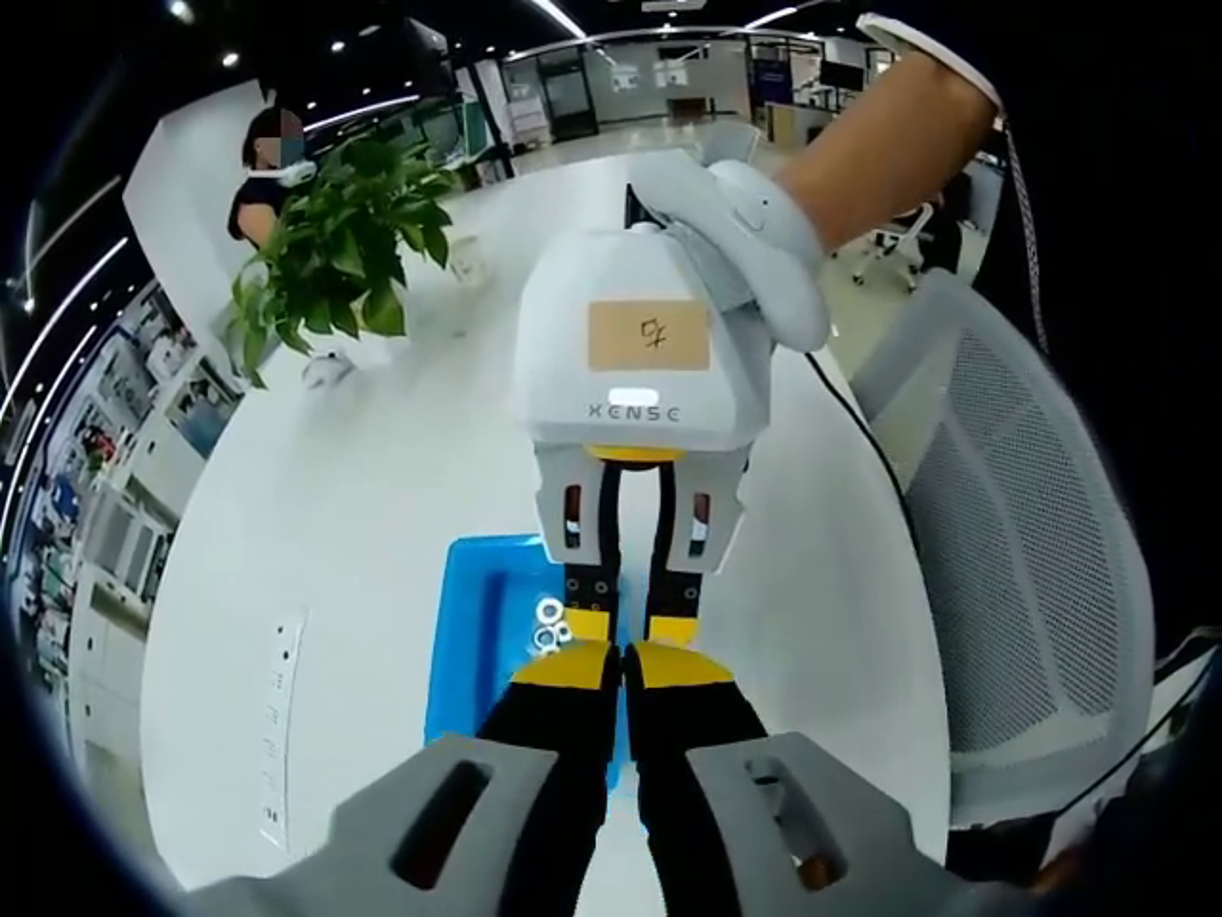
the leafy potted plant at 379,191/the blue tray at 499,577 closer to camera: The blue tray
the tan label at 634,333 overall length: 26 mm
measured depth of the tan label at 634,333: 84 mm
